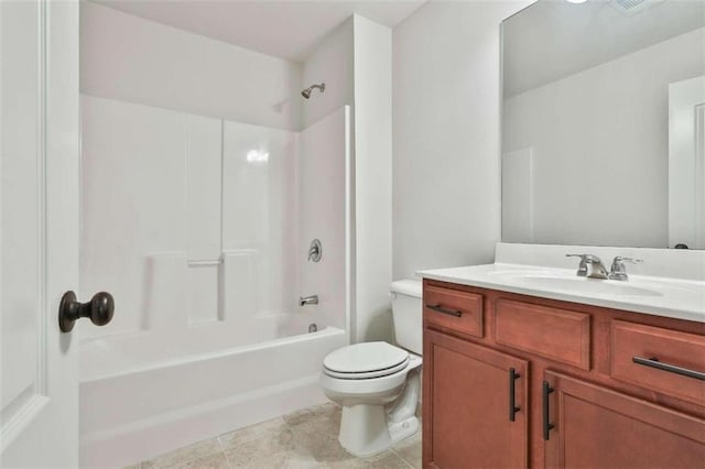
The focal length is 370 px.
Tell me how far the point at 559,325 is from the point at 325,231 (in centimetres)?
180

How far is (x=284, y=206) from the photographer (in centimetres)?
295

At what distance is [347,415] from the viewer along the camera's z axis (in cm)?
174

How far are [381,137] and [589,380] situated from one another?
1.89m

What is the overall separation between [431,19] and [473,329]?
1861 mm

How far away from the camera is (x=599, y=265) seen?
50.6 inches

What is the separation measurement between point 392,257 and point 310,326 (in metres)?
0.80

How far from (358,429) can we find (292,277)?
1.49 m

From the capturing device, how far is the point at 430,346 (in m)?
1.42

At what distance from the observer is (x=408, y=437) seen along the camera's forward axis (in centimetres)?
182

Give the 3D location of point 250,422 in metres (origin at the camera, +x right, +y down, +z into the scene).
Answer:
(-0.54, 1.00, 1.94)

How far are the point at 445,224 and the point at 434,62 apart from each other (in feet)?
3.15

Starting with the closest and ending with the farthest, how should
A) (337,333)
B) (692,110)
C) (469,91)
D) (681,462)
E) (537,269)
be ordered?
1. (681,462)
2. (692,110)
3. (537,269)
4. (469,91)
5. (337,333)

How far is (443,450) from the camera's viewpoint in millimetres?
1356

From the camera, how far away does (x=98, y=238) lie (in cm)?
225

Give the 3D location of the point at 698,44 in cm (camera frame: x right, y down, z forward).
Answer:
(115, -63, 121)

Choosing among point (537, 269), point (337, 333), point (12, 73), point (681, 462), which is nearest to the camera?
point (12, 73)

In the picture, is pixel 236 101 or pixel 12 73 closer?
pixel 12 73

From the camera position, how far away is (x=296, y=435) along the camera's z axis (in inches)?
72.8

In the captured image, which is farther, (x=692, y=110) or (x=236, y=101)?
(x=236, y=101)

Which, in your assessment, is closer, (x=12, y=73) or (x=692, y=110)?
(x=12, y=73)

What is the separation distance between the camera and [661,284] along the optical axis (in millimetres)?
1178

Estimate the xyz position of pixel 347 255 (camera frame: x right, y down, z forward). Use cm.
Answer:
(-3, 14, 237)
